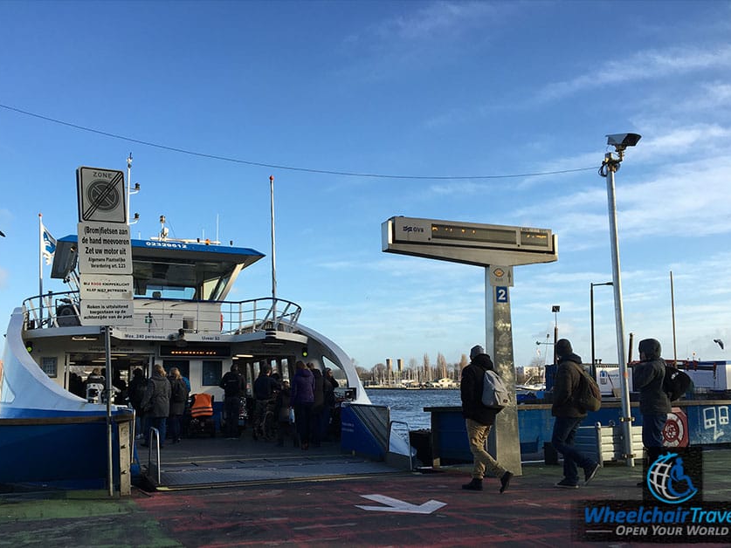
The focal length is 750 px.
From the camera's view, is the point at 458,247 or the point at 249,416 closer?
the point at 458,247

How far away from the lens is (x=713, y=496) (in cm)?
776

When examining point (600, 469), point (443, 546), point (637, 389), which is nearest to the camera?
point (443, 546)

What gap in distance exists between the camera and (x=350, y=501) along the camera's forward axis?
7784mm

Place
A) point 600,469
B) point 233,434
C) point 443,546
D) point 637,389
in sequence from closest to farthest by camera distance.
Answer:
point 443,546, point 637,389, point 600,469, point 233,434

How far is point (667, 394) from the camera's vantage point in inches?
346

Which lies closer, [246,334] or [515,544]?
[515,544]

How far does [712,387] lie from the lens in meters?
44.1

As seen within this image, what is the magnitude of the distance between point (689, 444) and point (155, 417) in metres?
8.73

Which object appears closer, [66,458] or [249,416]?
[66,458]

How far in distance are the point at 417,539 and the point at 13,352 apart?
1010cm

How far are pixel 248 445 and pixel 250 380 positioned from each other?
6346 millimetres

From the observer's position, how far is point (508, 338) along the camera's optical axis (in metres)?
9.77

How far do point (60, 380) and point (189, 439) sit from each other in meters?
3.45

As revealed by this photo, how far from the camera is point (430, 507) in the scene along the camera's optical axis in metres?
7.42

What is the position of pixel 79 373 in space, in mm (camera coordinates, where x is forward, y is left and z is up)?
(20950, 8121, -2812)

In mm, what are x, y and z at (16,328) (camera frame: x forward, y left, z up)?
(14805, 7019, -1098)

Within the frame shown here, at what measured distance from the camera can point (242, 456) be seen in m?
11.8

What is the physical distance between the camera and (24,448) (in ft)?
28.4

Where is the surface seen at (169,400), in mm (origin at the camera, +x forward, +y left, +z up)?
(13099, 3454, -2229)

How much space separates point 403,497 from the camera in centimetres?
803

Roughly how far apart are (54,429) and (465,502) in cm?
486

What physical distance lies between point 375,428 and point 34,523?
562 centimetres
